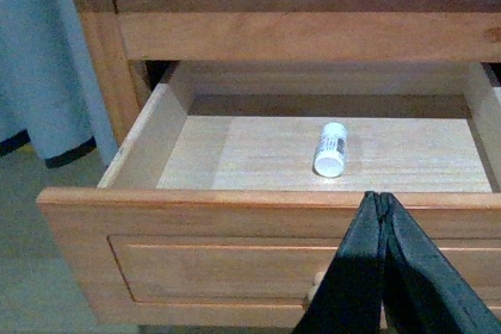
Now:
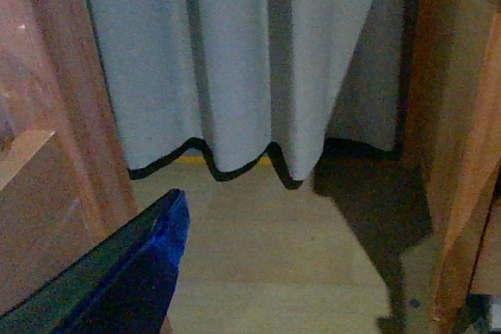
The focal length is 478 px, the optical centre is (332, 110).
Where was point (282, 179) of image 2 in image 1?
hidden
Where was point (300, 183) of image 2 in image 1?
hidden
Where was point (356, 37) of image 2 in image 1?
hidden
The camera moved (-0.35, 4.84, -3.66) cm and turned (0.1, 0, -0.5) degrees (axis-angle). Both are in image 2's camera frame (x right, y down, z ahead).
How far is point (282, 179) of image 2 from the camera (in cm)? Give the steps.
In image 1: hidden, so can't triangulate
Depth ≈ 89.4 cm
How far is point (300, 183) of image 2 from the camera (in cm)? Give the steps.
In image 1: hidden, so can't triangulate
Depth ≈ 88.6 cm
